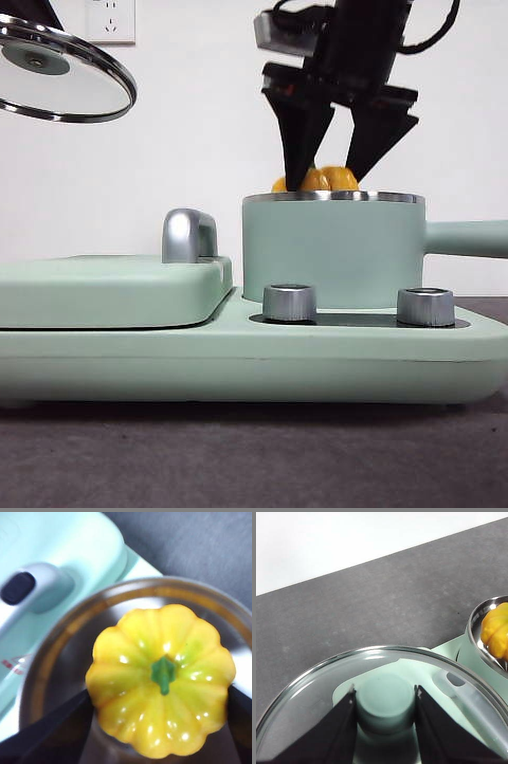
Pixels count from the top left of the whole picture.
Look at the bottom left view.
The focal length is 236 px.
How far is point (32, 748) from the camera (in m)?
0.072
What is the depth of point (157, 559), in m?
0.288
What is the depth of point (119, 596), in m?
0.138
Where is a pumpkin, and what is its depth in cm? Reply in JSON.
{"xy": [161, 680], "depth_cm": 9.8}
